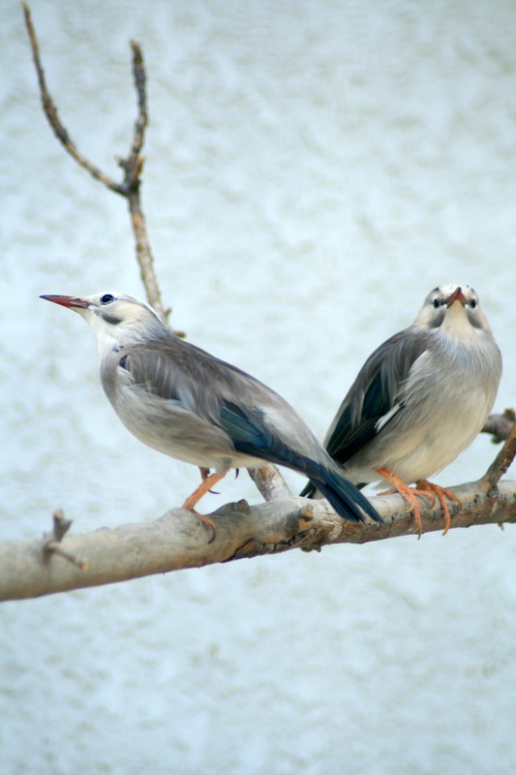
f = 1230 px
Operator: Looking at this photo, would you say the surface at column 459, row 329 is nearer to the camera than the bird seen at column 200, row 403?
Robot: no
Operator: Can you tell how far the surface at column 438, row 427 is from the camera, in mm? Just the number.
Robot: 766
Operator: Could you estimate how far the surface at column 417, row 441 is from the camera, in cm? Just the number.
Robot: 77.7
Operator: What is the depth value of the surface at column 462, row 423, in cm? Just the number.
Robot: 76.4
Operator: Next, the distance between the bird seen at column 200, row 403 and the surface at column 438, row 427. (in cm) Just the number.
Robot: 18.7
